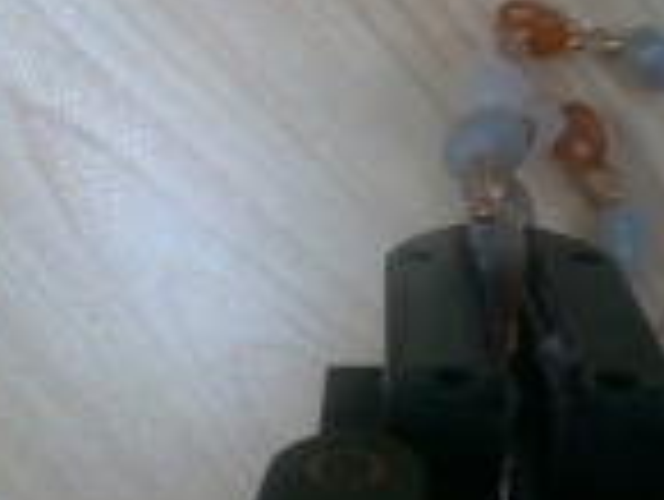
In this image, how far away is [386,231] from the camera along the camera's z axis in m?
0.146

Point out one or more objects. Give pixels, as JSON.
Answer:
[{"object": "bead bracelet", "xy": [625, 144]}]

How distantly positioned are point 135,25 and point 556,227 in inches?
2.63

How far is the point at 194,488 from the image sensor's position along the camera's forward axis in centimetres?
15.7

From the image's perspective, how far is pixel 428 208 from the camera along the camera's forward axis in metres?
0.145

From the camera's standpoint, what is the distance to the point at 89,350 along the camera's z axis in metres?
0.153

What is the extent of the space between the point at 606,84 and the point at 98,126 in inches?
2.87

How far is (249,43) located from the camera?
0.466 feet

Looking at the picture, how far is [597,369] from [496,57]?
70 millimetres

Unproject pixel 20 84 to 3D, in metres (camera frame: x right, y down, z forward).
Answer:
(-0.044, -0.023, 0.146)

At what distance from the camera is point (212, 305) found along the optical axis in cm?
15.0

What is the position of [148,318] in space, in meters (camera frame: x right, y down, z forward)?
(-0.027, 0.010, 0.152)

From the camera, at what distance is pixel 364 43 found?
0.141 meters

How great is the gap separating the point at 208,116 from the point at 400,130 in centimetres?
2.8

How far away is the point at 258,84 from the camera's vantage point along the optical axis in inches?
5.64
